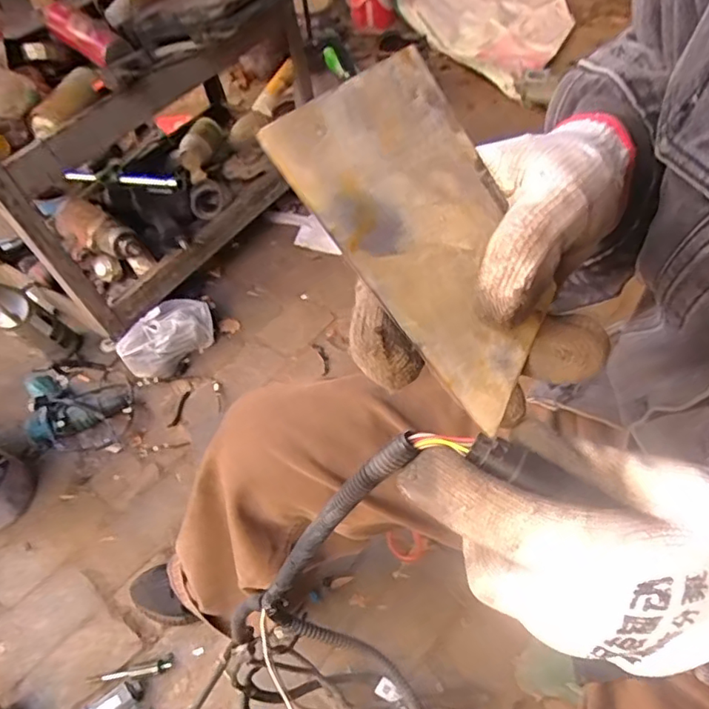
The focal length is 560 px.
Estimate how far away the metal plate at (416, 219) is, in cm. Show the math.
Edge pixels: (319, 94), (513, 414)
Actual span ≈ 13.4 cm
Span in pixels = √((513 − 319)² + (414 − 94)²) = 374 px
Depth = focal length × actual span ÷ span in pixels = 560 × 13.4 ÷ 374 = 20.1 cm
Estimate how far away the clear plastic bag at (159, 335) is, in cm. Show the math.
Edge pixels: (128, 369), (209, 306)
Actual span ≈ 20.5 cm
Span in pixels = √((209 − 128)² + (369 − 306)²) = 103 px
Depth = focal length × actual span ÷ span in pixels = 560 × 20.5 ÷ 103 = 111.5 cm
